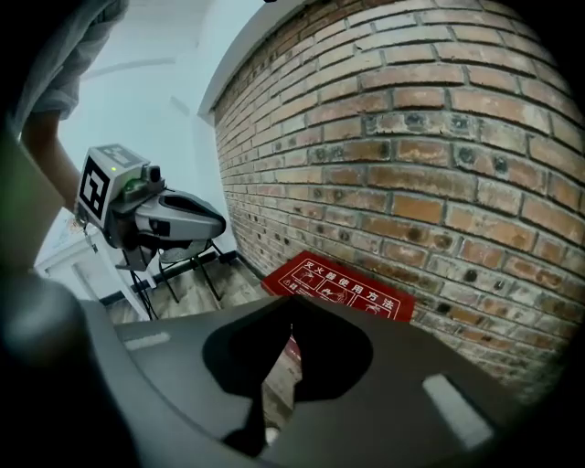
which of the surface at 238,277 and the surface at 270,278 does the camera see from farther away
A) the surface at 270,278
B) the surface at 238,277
B
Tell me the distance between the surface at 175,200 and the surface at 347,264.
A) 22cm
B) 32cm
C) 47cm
C
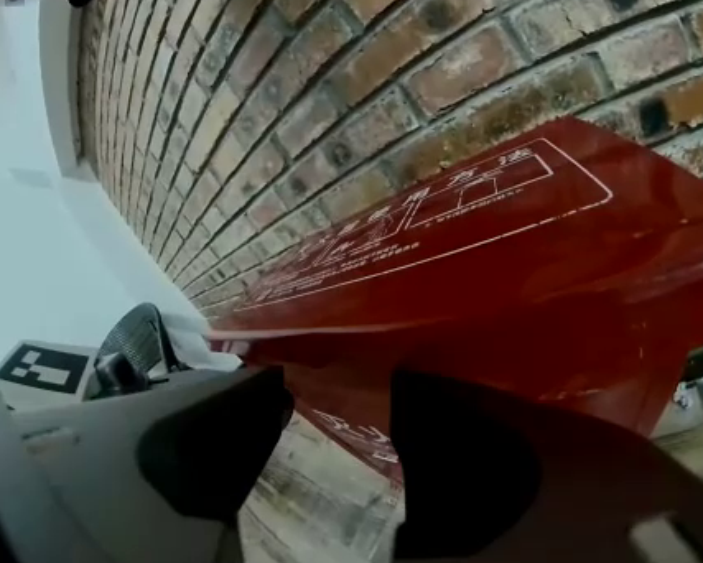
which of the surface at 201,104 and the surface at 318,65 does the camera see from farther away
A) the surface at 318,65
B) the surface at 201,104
B
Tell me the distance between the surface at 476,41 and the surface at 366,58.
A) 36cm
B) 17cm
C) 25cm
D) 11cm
D
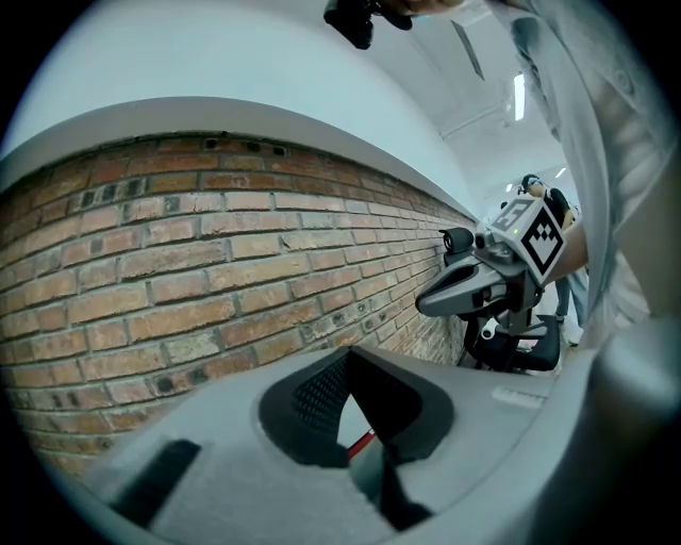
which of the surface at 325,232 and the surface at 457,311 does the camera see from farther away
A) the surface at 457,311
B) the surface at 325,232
B
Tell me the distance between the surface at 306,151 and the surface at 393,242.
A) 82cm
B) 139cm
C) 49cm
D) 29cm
C
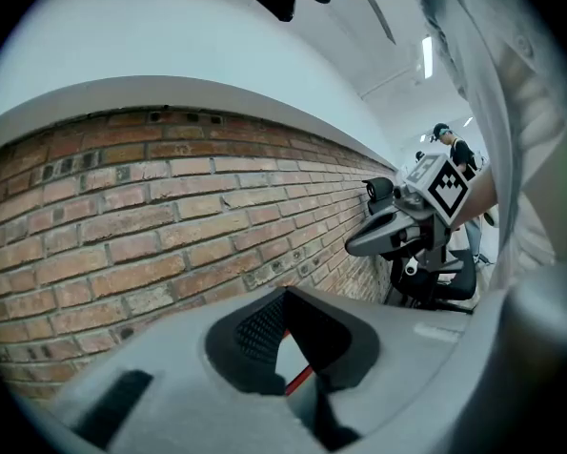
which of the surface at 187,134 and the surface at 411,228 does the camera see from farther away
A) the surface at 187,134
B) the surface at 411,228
A
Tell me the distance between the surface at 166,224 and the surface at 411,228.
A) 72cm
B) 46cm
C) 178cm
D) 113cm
B
